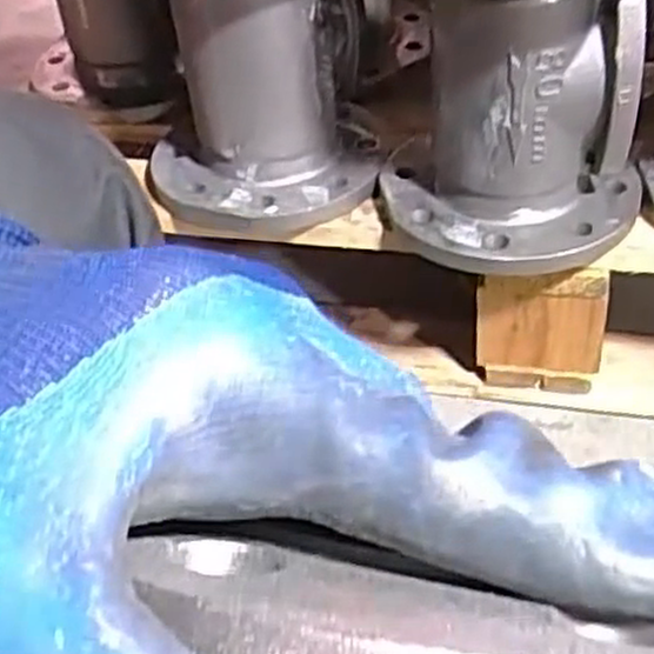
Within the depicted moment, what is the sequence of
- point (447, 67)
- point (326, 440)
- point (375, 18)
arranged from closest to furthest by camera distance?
point (326, 440) < point (447, 67) < point (375, 18)

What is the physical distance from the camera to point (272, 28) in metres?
0.654

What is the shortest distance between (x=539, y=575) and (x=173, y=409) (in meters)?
0.060

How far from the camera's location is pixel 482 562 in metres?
0.139

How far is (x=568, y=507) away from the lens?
13.8 centimetres

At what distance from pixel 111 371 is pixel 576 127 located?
21.76 inches

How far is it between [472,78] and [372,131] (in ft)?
0.579

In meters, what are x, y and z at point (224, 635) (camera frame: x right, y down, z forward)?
(-0.014, 0.041, 0.128)

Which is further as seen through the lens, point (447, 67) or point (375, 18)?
point (375, 18)

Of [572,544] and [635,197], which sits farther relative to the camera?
[635,197]

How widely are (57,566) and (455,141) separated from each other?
563 millimetres

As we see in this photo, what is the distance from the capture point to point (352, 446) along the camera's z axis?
14.2 centimetres

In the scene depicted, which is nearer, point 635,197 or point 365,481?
point 365,481

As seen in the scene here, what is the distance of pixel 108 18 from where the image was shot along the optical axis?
0.831 meters

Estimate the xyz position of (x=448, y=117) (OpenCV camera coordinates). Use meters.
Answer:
(0.084, -0.146, 0.646)

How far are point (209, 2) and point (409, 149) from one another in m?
0.200

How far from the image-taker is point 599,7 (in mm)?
577

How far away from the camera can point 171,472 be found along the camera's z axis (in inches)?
5.72

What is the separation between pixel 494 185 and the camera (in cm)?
64.2

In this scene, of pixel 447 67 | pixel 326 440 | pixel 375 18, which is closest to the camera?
pixel 326 440

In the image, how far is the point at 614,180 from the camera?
0.683 meters

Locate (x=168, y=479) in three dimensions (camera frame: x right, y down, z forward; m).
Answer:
(-0.024, 0.023, 0.146)
